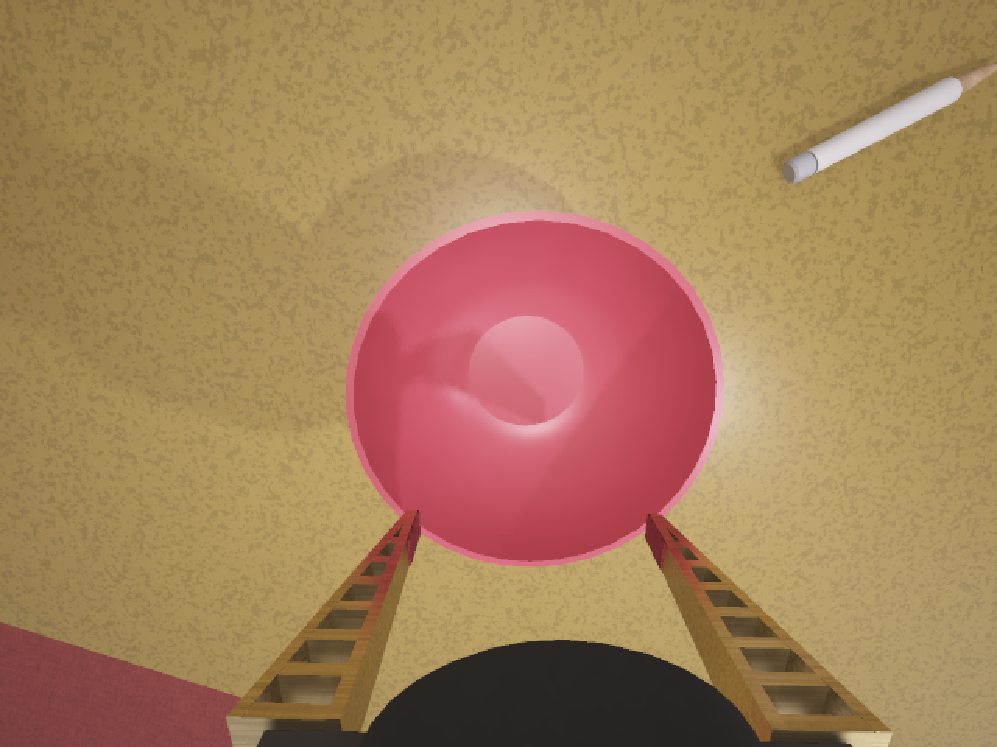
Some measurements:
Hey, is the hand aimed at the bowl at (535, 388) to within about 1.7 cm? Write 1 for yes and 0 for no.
0
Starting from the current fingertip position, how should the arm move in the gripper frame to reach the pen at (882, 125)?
Right 14.2 cm, up 14.8 cm, forward 5.9 cm.
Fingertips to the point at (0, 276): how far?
27.1 cm.
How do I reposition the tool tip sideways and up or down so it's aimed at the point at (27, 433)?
Left 26.2 cm, up 0.7 cm.
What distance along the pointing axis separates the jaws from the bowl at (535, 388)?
6.4 cm.
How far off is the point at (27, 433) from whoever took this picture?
22.8 cm.
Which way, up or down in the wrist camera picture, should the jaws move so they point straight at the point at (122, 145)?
Up.
